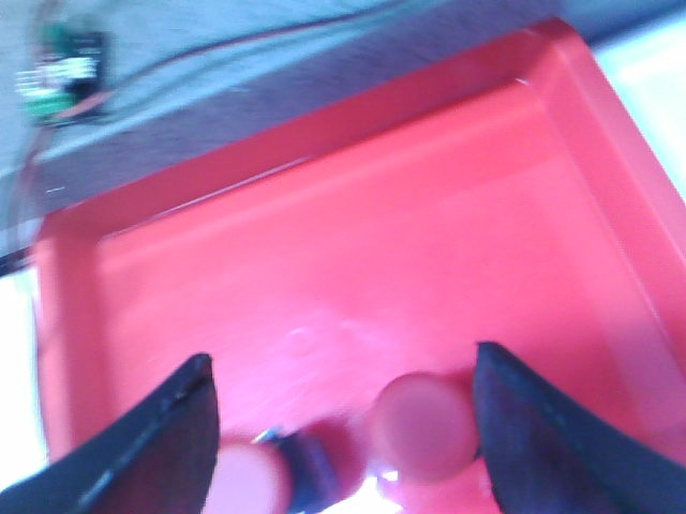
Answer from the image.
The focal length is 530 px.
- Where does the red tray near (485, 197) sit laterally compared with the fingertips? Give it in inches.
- right 3.0 inches
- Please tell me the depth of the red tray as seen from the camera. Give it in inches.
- 11.4 inches
